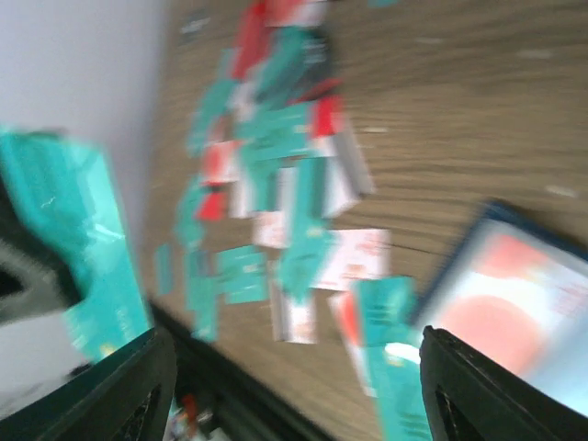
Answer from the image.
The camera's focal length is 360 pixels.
Give me the range from the camera to the spot at pixel x=351, y=58.
a: 21in
b: 13in
c: 8in
b: 13in
Give me the range from the camera to the spot at pixel x=173, y=289.
a: 14in
b: 23in
b: 23in
Give me the range from the camera to the spot at pixel x=253, y=401.
a: 16in
b: 11in
a: 16in
Give me the range from the camera to the spot at pixel x=235, y=73.
a: 10in
b: 6in
c: 19in
d: 3in
c: 19in
Give me the range from the camera to the spot at pixel x=383, y=135.
a: 12in
b: 6in
c: 3in
a: 12in
Give me the range from the camera to the spot at pixel x=125, y=17.
a: 16in
b: 28in
b: 28in
